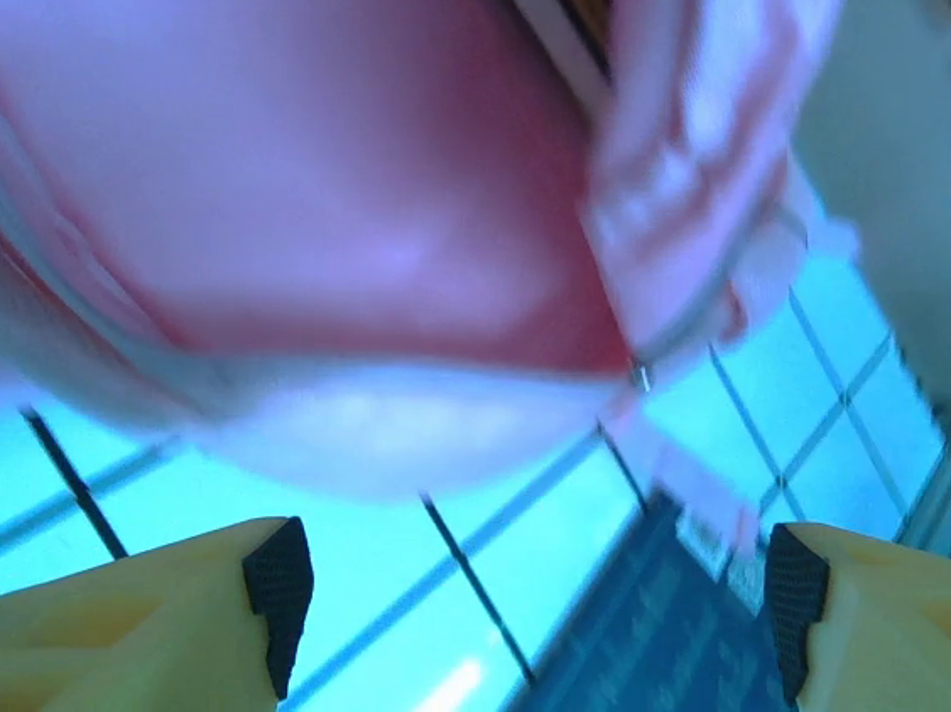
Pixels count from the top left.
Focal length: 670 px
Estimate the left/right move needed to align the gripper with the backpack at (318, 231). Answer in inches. 3.4 in to the left
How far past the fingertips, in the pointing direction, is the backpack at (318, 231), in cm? 18.1 cm
